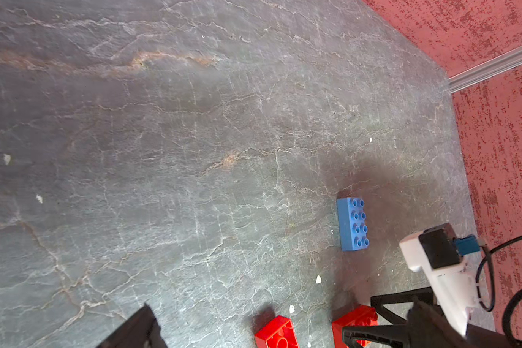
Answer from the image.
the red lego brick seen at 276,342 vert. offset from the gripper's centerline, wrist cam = down by 0.15 meters
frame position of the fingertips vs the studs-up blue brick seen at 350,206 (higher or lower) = lower
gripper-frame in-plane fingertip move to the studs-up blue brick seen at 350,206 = right by 0.09 meters; down by 0.10 meters
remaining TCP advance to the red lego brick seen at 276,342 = 0.08 meters
